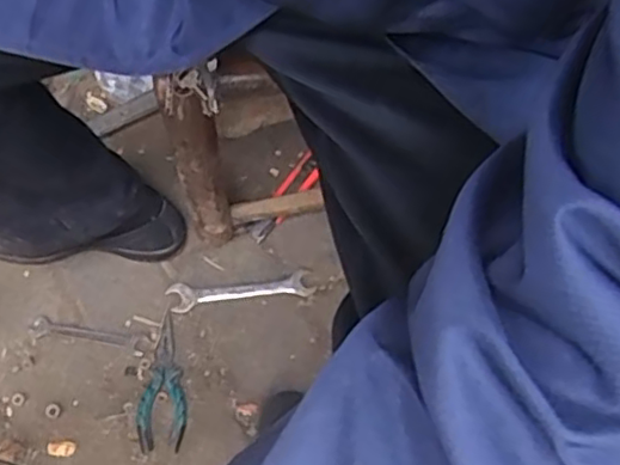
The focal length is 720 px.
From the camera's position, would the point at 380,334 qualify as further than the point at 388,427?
Yes

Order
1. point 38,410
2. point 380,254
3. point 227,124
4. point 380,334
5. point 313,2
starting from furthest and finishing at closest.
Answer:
point 38,410, point 227,124, point 380,254, point 313,2, point 380,334

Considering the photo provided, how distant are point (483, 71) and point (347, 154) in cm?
9.2

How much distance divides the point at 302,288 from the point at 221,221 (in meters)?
0.133

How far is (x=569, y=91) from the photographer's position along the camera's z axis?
26.0cm

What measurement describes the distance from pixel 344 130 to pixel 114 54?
0.168m

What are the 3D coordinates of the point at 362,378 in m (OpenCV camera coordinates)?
(0.020, 0.057, 0.278)

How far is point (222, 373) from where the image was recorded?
83.2 centimetres

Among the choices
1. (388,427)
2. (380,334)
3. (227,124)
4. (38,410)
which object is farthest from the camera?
(38,410)

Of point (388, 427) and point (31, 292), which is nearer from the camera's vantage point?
point (388, 427)

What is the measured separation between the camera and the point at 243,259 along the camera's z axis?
0.891m

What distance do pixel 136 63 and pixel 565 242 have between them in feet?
1.160

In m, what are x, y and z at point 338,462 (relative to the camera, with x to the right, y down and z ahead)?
(0.011, 0.085, 0.262)

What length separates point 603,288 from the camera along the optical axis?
0.221 m

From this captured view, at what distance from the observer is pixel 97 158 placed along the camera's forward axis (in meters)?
0.701

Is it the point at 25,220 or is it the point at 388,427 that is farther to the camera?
the point at 25,220

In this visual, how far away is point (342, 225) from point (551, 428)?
0.247 m

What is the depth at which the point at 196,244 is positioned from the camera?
0.893 m

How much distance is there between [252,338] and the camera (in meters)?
0.848

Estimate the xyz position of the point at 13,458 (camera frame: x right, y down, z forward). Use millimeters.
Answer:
(-340, 259, 777)

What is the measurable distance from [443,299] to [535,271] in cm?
3.4

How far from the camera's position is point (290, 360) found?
0.851 meters

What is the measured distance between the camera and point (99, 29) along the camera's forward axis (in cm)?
49.2
